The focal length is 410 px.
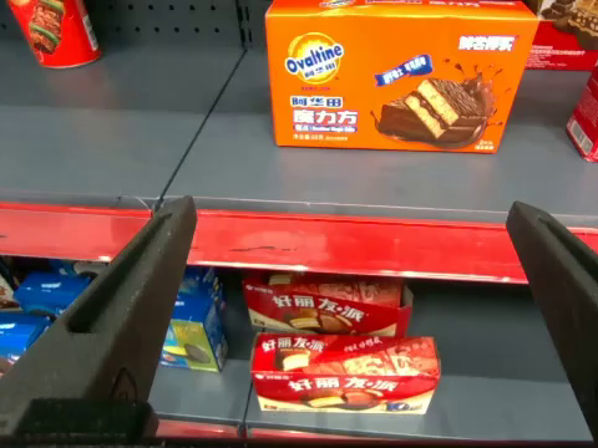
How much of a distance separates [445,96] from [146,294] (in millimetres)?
256

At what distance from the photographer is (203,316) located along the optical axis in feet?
1.748

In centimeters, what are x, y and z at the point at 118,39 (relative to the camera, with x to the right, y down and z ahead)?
(-22.9, -23.7, 53.4)

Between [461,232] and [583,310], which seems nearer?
[583,310]

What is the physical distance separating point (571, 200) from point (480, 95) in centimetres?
9.4

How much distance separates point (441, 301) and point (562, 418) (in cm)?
22.0

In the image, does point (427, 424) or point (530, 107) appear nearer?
point (530, 107)

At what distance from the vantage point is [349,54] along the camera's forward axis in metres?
0.272

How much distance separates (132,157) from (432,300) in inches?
19.70

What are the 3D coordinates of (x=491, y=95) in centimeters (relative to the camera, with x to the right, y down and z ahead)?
(13.4, -9.0, 27.3)

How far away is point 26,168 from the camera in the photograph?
329mm

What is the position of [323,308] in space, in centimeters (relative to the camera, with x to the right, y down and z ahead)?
(3.6, 11.9, 58.0)

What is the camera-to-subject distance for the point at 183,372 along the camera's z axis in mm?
602

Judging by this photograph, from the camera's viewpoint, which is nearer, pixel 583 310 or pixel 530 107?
pixel 583 310

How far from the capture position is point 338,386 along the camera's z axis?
0.499 meters

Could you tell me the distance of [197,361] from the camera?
1.934 feet

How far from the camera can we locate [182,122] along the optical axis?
1.223 ft

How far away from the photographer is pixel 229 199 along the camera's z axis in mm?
285

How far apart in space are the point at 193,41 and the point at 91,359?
1.741 feet

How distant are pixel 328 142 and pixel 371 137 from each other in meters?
0.034

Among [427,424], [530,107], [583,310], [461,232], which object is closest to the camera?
[583,310]

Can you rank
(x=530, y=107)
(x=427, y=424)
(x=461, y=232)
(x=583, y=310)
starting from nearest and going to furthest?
(x=583, y=310)
(x=461, y=232)
(x=530, y=107)
(x=427, y=424)

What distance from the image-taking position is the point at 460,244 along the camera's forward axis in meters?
0.260
